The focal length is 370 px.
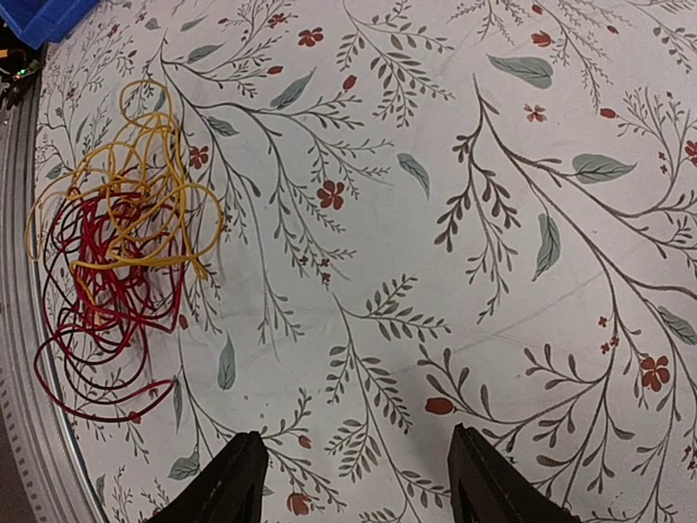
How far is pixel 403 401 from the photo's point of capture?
14.1cm

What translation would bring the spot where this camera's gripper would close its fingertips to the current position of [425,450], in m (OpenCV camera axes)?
(0.029, 0.025, 0.041)

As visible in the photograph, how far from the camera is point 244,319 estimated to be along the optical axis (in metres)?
0.167

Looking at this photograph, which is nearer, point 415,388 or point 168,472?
point 415,388

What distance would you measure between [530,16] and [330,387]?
0.213m

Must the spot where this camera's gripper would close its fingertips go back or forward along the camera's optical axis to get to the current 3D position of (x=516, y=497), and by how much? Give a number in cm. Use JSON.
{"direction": "back", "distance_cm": 3.6}

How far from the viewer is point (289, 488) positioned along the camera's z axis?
146mm

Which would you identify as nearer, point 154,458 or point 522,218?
point 522,218

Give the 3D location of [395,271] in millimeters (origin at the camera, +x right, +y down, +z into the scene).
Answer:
(19, 5, 152)

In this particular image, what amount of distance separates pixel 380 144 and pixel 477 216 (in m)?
0.055

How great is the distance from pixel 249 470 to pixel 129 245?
6.54 inches

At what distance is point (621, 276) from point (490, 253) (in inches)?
2.29

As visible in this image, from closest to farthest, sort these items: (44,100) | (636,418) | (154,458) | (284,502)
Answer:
(636,418) → (284,502) → (154,458) → (44,100)

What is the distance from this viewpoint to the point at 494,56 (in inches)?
6.17

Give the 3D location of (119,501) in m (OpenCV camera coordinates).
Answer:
(-0.149, 0.156, 0.172)

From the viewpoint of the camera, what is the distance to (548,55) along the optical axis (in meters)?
0.149

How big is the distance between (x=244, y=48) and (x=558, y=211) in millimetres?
203

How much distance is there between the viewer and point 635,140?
13.0 cm

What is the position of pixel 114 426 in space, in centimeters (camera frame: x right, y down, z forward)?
(-14.4, 10.3, 18.1)

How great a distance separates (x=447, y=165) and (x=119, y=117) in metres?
0.241

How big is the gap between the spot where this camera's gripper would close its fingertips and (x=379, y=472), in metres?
0.058

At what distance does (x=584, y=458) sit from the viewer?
0.115m

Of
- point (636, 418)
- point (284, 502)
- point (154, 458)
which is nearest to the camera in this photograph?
point (636, 418)

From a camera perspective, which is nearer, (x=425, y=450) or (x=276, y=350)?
(x=425, y=450)

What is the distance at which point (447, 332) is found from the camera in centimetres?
14.1

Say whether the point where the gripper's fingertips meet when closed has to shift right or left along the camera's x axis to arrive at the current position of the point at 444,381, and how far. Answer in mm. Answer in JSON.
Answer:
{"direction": "right", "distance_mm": 36}

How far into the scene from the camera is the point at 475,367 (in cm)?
13.6
